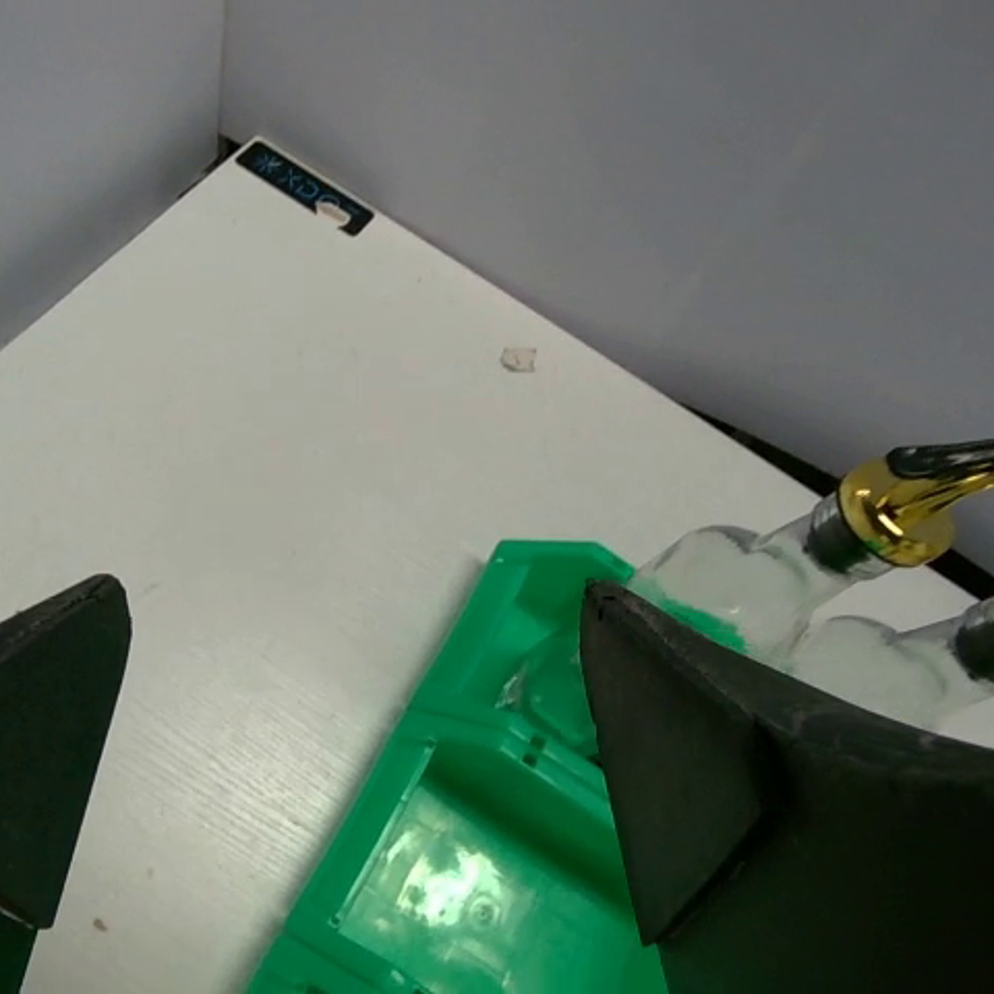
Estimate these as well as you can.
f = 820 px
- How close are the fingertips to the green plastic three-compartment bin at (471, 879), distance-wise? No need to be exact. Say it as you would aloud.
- Three hundred twenty-eight millimetres
